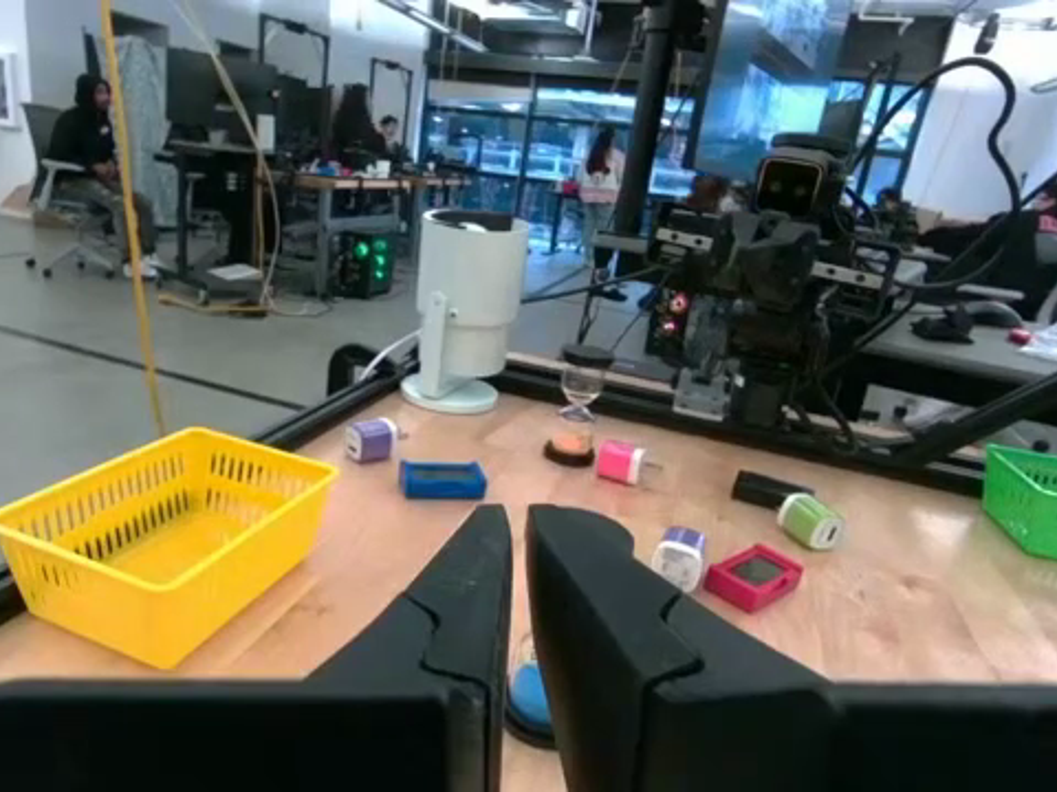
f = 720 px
The yellow tray is roughly 16.4 centimetres across.
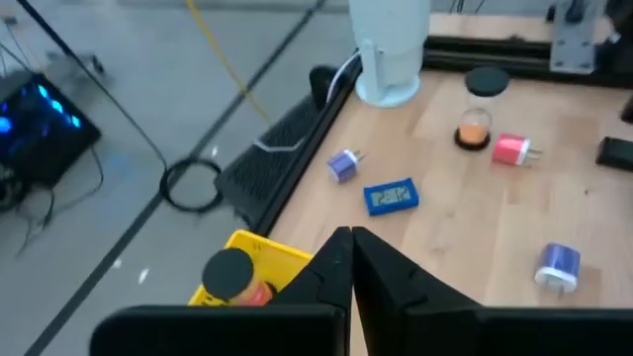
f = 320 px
The black round cap at (487, 78) is roughly 4.5 centimetres across.
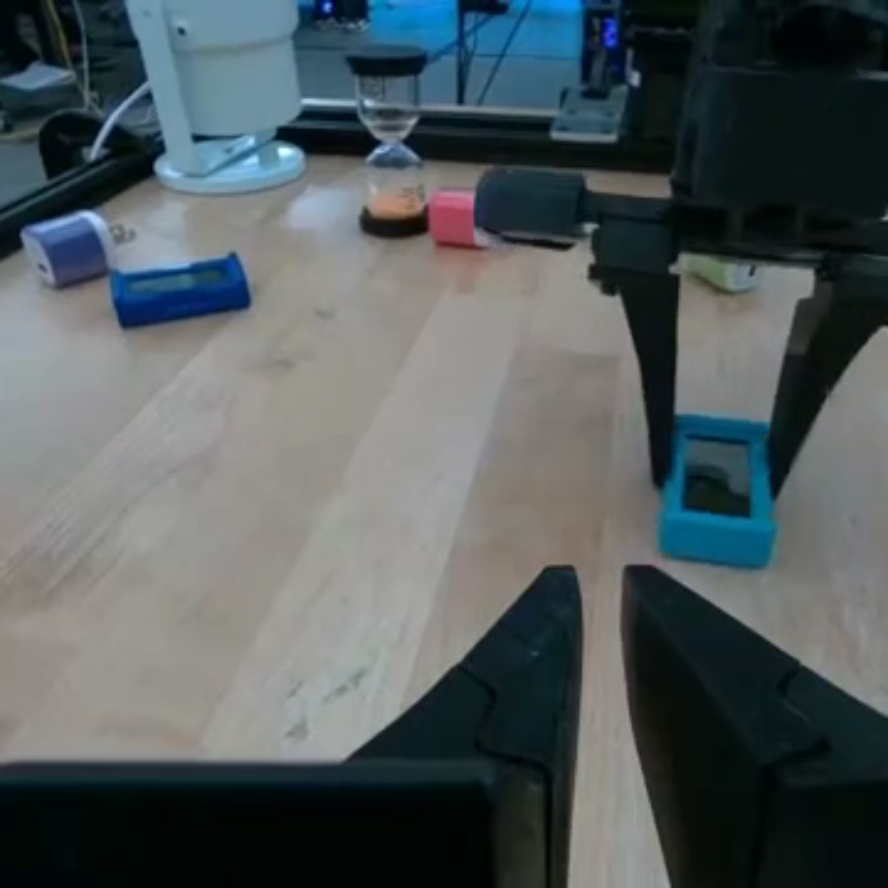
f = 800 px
The blue block at (728, 541) is roughly 3.3 centimetres across.
